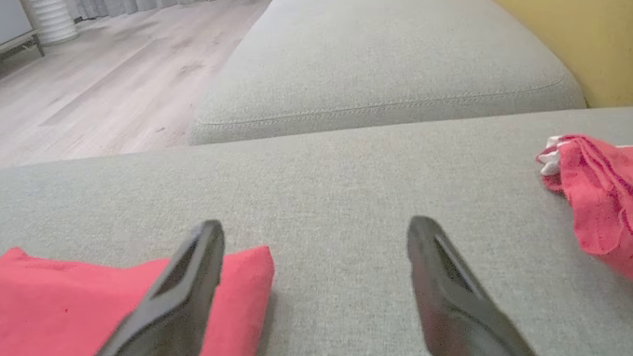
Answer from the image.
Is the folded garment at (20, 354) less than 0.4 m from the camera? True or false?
true
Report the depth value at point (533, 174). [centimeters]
roughly 33.2 cm
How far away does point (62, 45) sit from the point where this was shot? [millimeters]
roughly 3049 mm
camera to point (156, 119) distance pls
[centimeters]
roughly 161.5 cm
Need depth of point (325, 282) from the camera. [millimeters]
roughly 263 mm
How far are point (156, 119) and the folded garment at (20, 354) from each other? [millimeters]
roughly 1493 mm
